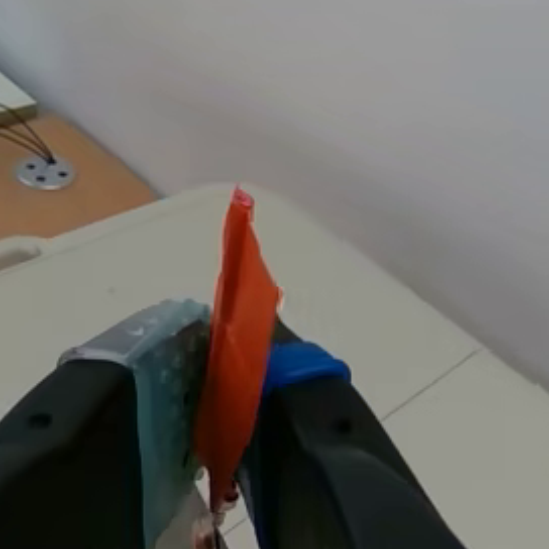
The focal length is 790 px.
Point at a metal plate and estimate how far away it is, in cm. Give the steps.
Location: (43, 176)
Opposite edges: (17, 173), (73, 173)
Size in the image = 73 - 17 = 56 px
Real size ≈ 7.2 cm
Distance from the camera = focal length * real size / size in the image = 790 * 7.2 / 56 = 101.6 cm
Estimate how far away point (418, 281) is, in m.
0.828
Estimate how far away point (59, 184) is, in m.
1.030
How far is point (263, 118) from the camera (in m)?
0.888
